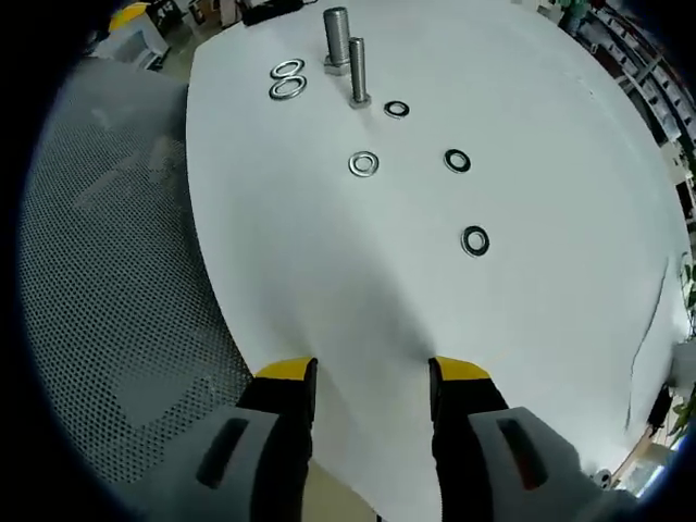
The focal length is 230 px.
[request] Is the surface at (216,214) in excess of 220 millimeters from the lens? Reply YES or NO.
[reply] NO
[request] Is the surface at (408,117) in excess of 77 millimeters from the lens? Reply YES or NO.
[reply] YES
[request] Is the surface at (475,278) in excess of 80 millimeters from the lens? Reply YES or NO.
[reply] YES
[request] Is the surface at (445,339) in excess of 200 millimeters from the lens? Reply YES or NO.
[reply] NO
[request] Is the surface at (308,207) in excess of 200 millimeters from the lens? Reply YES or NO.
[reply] NO
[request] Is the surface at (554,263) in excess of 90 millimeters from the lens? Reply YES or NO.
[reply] YES
